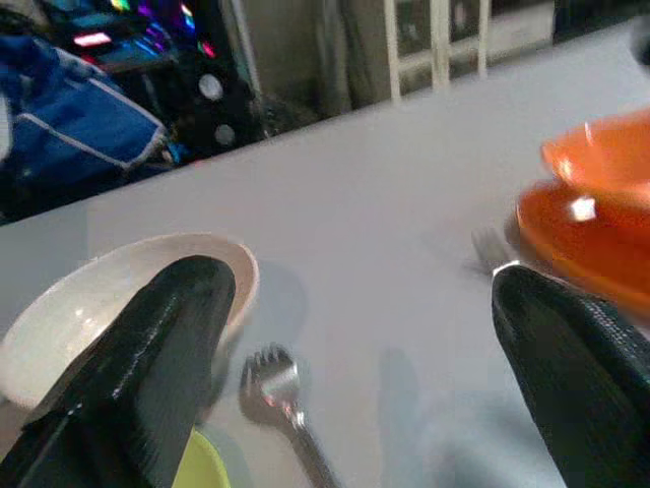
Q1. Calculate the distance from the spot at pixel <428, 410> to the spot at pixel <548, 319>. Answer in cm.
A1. 17.8 cm

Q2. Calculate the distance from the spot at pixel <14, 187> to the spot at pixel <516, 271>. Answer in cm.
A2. 77.0 cm

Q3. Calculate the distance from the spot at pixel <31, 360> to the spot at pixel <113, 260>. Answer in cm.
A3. 8.9 cm

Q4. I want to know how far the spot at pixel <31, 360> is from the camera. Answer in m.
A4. I'd estimate 0.243 m.

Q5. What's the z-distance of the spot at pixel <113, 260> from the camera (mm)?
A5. About 312 mm from the camera.

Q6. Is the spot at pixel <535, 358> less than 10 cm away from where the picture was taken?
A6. Yep

